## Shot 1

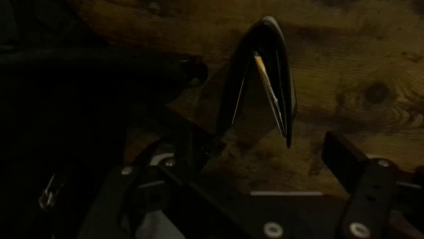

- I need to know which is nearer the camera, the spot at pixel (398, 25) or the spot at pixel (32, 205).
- The spot at pixel (32, 205).
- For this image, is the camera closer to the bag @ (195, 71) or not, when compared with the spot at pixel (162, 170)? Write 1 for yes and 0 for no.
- 0
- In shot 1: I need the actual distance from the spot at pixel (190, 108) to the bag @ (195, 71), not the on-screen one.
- 7.5 cm.
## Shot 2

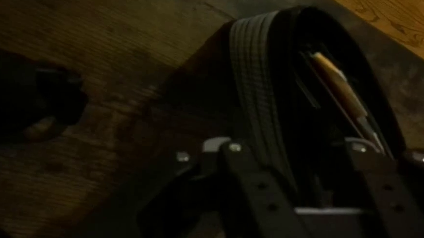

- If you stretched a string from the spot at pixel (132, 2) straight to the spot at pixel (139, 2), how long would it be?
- 0.4 cm.
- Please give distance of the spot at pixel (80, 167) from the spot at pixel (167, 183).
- 12.5 cm.
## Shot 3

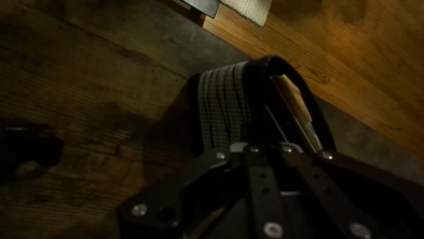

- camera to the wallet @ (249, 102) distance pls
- 16.6 cm.
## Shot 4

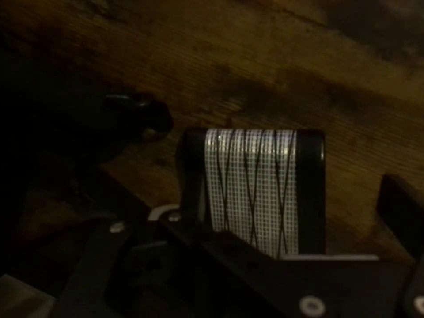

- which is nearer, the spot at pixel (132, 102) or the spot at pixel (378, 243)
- The spot at pixel (132, 102).
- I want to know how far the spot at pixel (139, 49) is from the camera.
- 22.7 cm.
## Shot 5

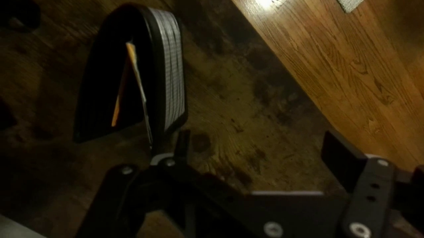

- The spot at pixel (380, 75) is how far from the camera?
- 119.8 cm.
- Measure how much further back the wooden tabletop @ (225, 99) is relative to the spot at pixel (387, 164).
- 16.5 cm.
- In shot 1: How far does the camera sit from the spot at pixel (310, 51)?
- 27.2 cm.
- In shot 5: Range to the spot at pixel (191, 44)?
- 25.2 cm.
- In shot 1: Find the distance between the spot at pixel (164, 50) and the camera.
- 29.3 cm.
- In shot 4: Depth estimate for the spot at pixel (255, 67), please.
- 21.0 cm.
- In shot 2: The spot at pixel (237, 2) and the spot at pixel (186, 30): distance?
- 4.0 cm.
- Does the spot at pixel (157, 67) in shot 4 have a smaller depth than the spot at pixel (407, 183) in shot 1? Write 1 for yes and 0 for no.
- 0
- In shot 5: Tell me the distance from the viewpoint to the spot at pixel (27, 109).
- 24.8 cm.
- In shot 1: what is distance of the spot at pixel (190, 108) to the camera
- 32.0 cm.
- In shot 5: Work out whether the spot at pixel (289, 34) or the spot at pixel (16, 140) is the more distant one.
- The spot at pixel (289, 34).
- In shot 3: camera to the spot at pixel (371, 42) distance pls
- 159.0 cm.
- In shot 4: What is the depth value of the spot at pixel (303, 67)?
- 20.3 cm.
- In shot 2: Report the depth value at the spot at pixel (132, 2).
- 21.0 cm.
